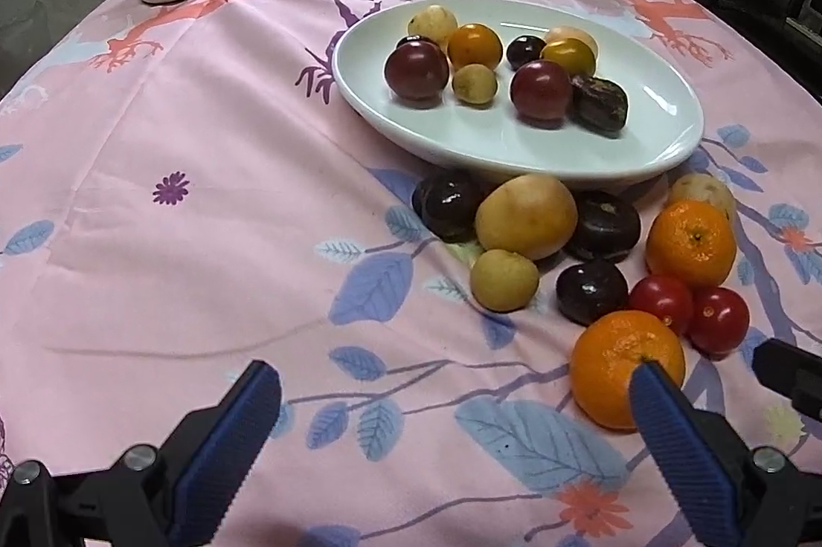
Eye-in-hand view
In the camera's view, which way would the tan round fruit at x=504, y=279 need to slide to line up with the pale yellow round fruit at x=707, y=189: right or left?
Right.
If the robot was trying to centre the pale yellow round fruit at x=707, y=189, did its aim overshoot to the right?
No.
Were the photo printed and hung upside down on a wall, which of the tan round fruit at x=504, y=279 or the pale yellow round fruit at x=707, y=189 would be seen nearer the floor?
The pale yellow round fruit.
If the image is covered over from the bottom upward, is the tan round fruit at x=504, y=279 hidden before the pale yellow round fruit at x=707, y=189?
Yes.
